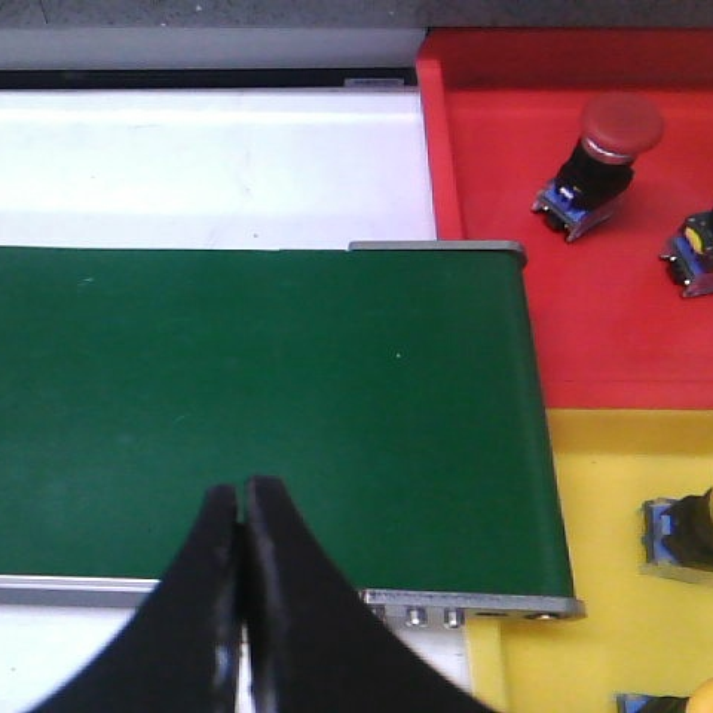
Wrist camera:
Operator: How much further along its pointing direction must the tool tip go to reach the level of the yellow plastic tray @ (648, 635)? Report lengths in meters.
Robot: 0.142
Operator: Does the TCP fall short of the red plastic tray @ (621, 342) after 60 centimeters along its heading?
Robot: no
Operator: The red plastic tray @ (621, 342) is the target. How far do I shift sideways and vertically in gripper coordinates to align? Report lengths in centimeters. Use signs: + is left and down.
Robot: (-19.0, 5.9)
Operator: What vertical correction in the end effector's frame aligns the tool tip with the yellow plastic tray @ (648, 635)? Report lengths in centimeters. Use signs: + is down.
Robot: 15.1
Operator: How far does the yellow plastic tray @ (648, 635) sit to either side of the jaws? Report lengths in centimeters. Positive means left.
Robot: -16.8
